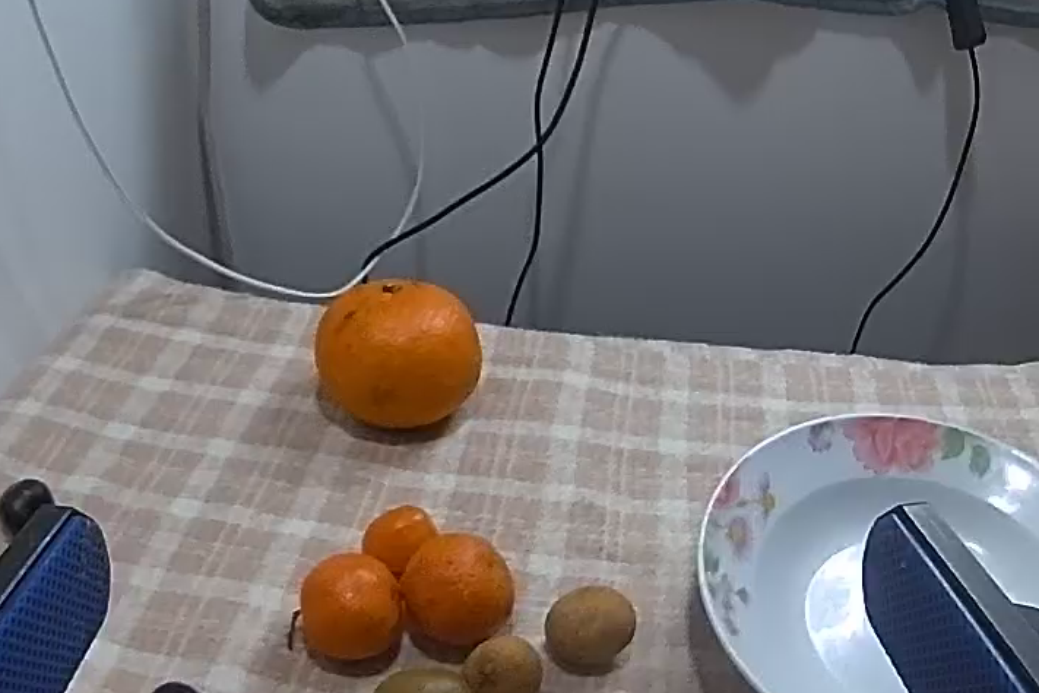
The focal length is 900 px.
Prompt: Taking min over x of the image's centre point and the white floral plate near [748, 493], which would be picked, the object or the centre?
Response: the centre

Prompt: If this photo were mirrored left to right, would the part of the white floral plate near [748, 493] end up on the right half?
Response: no

